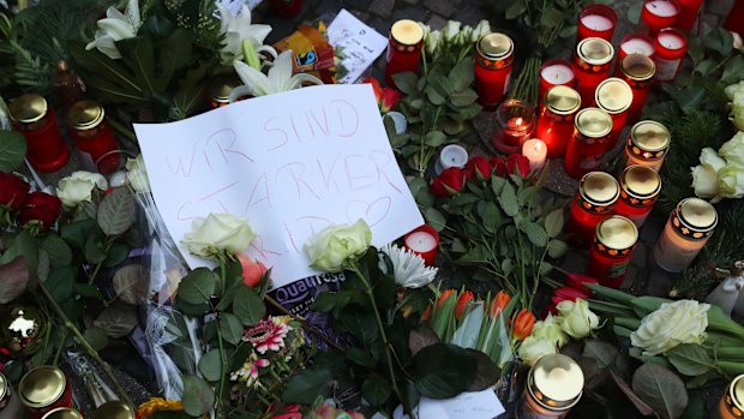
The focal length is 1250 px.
distance the white rose at x=672, y=327 to the spot at x=379, y=288 ... 0.32m
distance the white lily at x=273, y=78 to the white paper note at x=281, y=171 ... 0.13m
distance the glass candle holder at x=39, y=132 to the red plastic candle cup at x=493, y=69 ... 0.59m
distance the spot at x=564, y=249 to the gold candle lid at x=556, y=382 ... 0.26m
